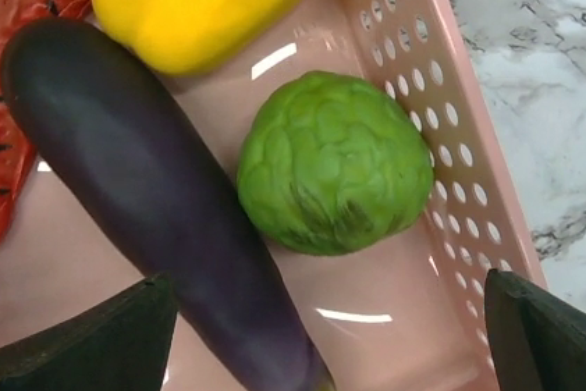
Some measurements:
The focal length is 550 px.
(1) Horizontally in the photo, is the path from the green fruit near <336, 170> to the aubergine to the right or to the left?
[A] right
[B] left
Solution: B
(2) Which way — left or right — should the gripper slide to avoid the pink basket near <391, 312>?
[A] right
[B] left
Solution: B
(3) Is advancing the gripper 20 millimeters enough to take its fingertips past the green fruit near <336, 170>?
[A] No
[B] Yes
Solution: A
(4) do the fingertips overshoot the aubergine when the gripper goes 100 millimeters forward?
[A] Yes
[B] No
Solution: A
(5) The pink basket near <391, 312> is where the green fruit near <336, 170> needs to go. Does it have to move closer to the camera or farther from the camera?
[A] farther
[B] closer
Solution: A
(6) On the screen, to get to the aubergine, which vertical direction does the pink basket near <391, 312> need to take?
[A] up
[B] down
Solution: A
